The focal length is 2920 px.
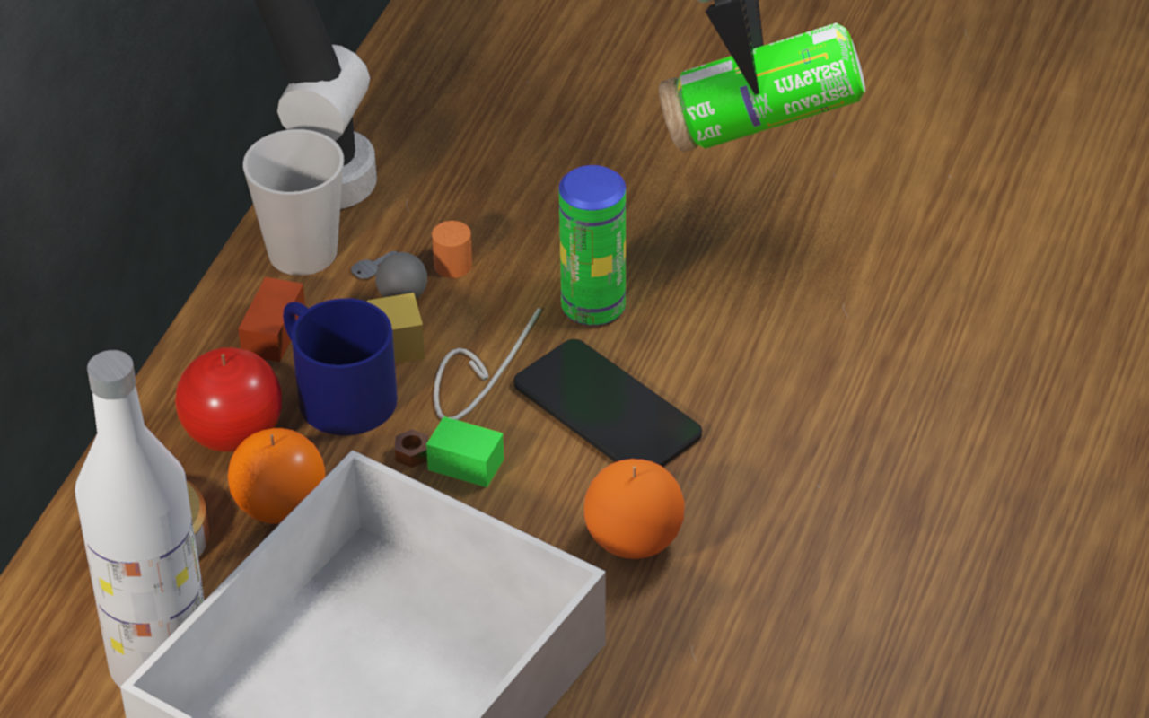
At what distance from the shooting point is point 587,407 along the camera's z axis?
2.316 metres

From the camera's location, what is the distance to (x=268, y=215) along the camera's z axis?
94.29 inches

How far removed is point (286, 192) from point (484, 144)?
0.255 metres

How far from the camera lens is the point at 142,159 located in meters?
3.025

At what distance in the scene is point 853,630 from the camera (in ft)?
7.078

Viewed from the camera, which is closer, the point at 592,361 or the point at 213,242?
the point at 592,361

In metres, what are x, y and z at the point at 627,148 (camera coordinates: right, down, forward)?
(0.046, -0.184, 2.557)

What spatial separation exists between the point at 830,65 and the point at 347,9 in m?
1.318

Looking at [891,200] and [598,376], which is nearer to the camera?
[598,376]

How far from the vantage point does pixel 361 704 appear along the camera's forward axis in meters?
2.108

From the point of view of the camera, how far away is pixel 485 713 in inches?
78.98

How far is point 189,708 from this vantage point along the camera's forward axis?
82.99 inches

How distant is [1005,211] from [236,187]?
109.3cm

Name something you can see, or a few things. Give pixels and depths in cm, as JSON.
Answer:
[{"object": "phone", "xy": [607, 405], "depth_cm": 231.8}, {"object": "mug", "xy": [343, 364], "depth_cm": 235.9}]

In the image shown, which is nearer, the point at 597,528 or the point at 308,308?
the point at 597,528

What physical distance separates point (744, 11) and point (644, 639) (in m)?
0.495

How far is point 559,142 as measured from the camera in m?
2.564

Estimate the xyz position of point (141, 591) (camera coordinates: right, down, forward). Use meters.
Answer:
(-0.302, 0.163, 2.037)
